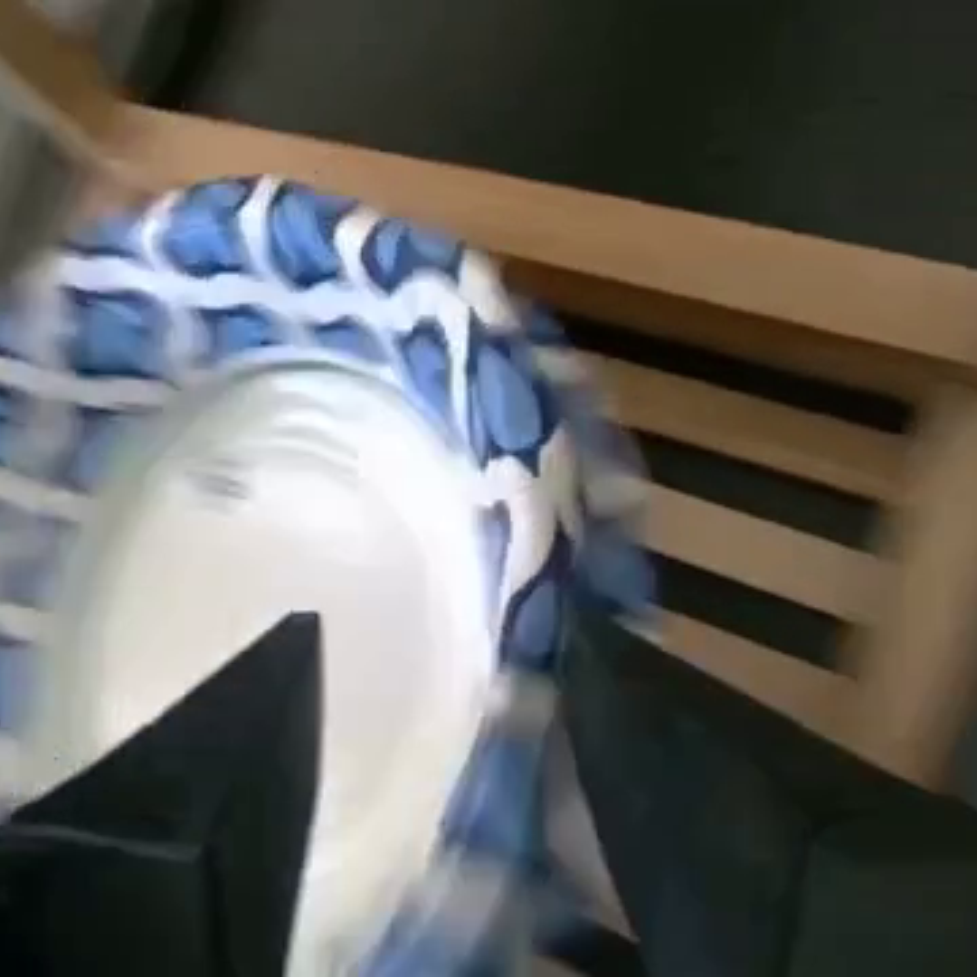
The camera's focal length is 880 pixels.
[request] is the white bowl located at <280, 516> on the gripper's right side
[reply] no
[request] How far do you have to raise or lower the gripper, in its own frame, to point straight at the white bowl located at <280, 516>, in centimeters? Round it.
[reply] down 2 centimeters
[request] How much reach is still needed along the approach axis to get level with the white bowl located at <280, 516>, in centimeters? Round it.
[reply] 10 centimeters
